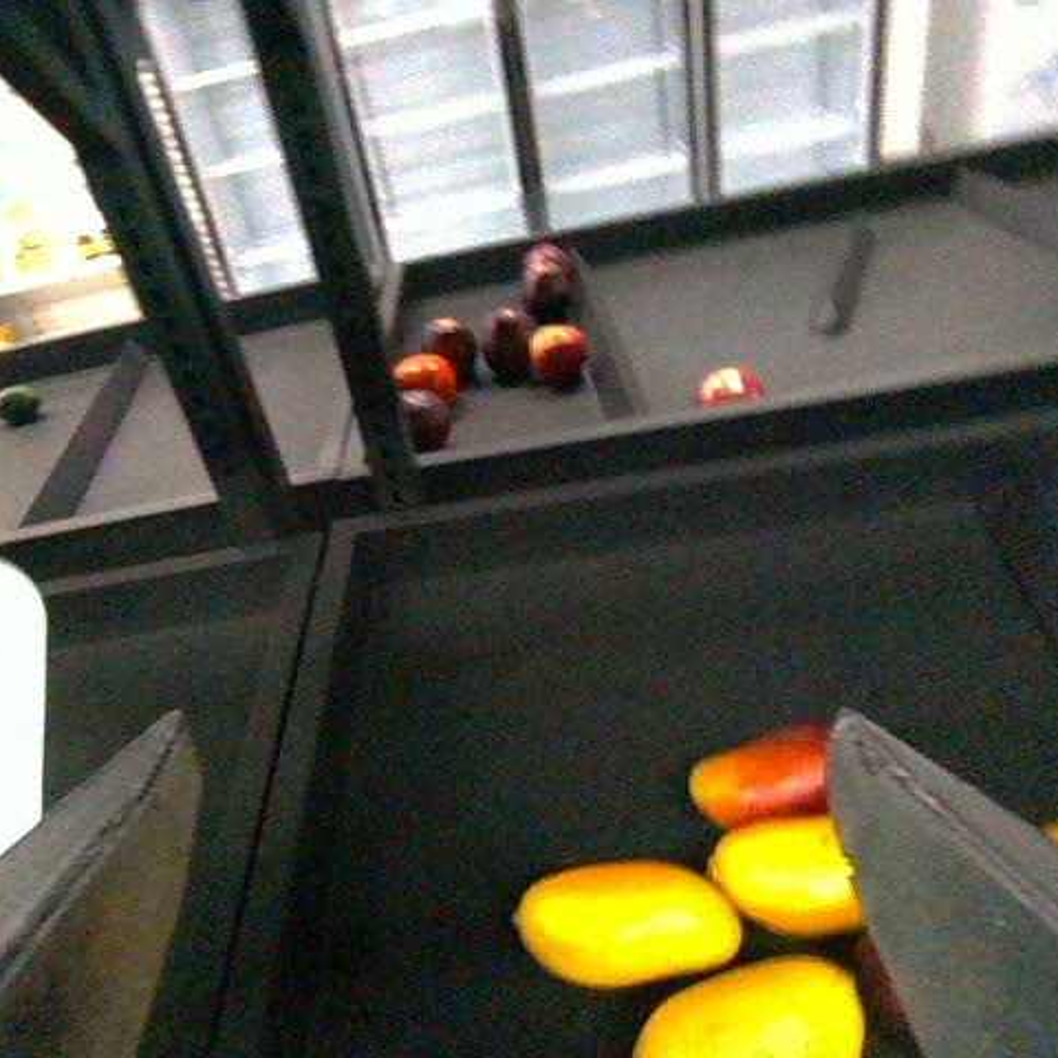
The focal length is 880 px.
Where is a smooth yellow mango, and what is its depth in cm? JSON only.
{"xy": [624, 924], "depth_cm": 48.0}
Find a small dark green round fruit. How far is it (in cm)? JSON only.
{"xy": [16, 406], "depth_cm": 146.3}
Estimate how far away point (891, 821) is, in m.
0.083
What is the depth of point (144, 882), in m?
0.084
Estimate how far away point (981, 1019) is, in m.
0.072
